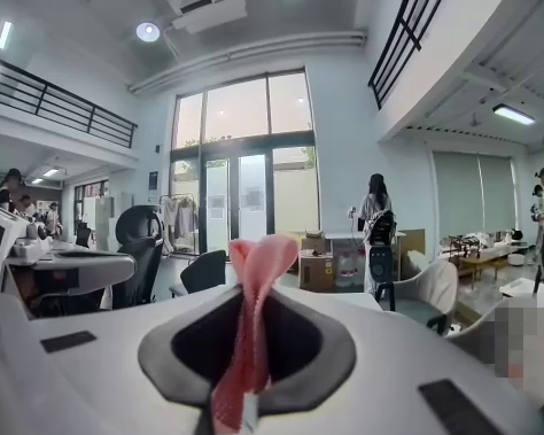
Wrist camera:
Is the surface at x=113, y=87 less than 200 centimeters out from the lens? Nope
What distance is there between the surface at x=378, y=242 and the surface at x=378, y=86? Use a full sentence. The real-world distance between the surface at x=378, y=242 and the surface at x=378, y=86 is approximately 303 centimeters.
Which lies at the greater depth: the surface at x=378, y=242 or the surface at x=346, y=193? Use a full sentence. Of the two, the surface at x=378, y=242 and the surface at x=346, y=193, the farther is the surface at x=346, y=193.
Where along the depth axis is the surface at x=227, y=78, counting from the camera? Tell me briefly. The surface at x=227, y=78 is at a depth of 348 centimeters.
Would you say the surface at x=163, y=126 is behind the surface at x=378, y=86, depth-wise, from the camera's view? Yep
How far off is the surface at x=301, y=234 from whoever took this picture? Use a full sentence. From the lens, the surface at x=301, y=234 is about 347 centimeters away.
